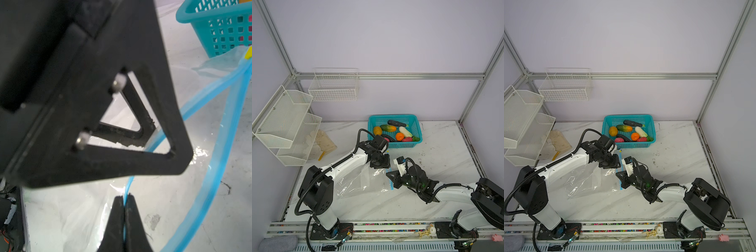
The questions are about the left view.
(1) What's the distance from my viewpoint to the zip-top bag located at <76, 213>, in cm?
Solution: Maybe 24.0 cm.
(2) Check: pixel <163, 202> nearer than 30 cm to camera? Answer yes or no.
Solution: Yes
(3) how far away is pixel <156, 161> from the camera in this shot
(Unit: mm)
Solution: Close to 70 mm.
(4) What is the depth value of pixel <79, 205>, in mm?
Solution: Pixel <79, 205> sits about 246 mm away.
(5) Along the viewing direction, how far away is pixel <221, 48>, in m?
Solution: Pixel <221, 48> sits about 0.210 m away.
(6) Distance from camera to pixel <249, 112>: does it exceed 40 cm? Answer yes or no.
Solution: No
